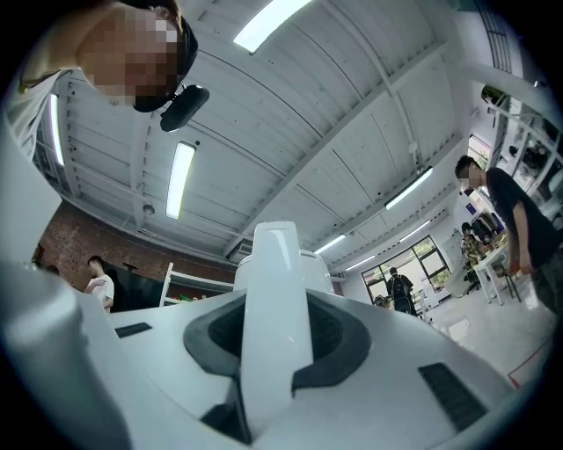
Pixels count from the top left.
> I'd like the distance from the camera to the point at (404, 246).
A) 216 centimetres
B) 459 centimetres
B)
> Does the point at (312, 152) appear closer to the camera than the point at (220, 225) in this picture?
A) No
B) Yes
B)
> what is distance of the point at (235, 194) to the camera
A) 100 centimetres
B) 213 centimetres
B)
